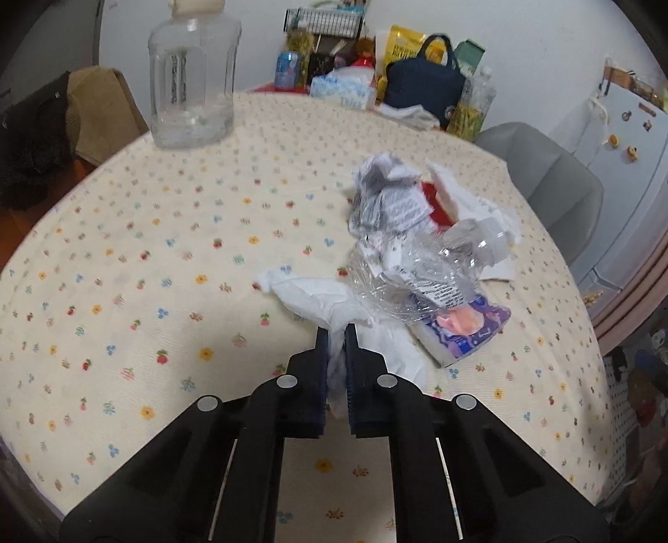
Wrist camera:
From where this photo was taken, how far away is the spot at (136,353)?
Around 4.1 inches
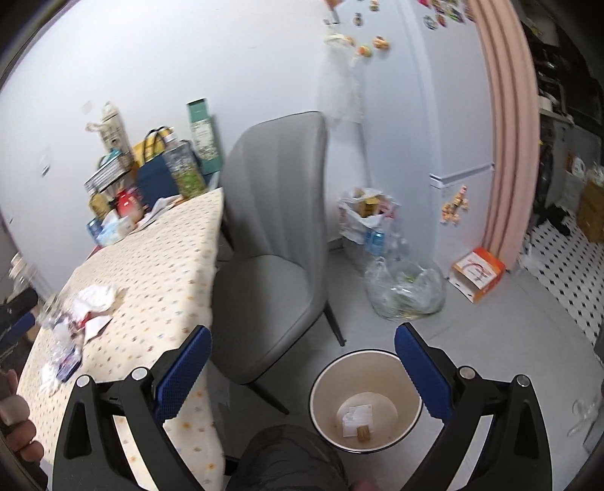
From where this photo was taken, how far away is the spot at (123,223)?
Around 24.0 inches
